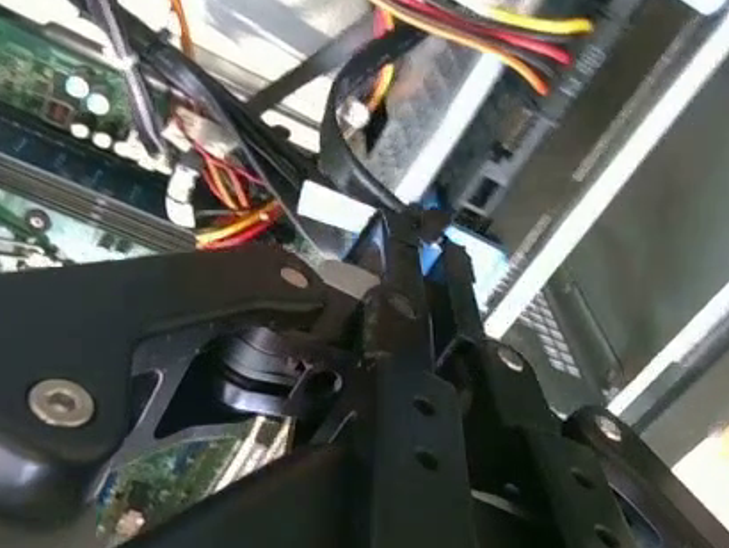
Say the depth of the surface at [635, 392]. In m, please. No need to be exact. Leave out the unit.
0.19
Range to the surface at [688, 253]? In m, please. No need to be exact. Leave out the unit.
0.22
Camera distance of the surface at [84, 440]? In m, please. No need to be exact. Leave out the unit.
0.07
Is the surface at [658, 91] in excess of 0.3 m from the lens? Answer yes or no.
no
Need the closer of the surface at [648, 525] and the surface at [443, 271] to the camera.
surface at [648, 525]
